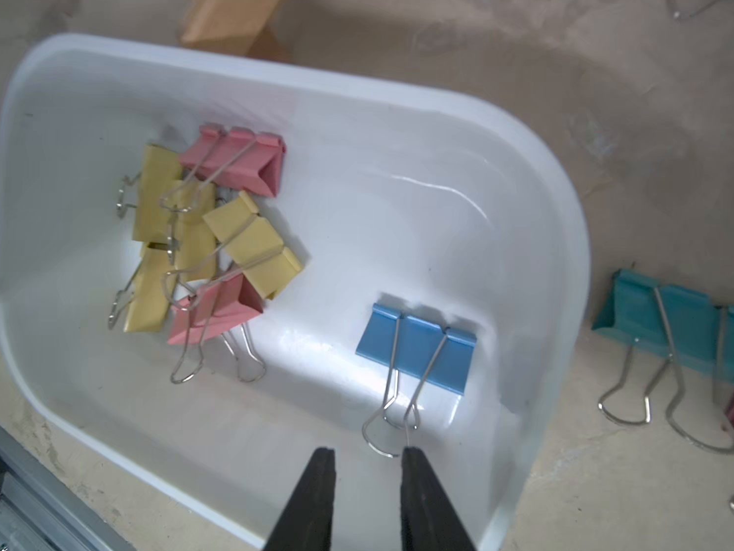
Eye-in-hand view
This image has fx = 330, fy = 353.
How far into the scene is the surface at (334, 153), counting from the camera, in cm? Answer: 17 centimetres.
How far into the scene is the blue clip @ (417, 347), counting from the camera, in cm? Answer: 16 centimetres.
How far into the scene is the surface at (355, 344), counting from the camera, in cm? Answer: 18 centimetres.
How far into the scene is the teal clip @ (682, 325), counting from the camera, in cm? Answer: 13 centimetres.
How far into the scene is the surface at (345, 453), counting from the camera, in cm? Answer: 17 centimetres.
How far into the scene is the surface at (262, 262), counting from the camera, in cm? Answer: 18 centimetres.
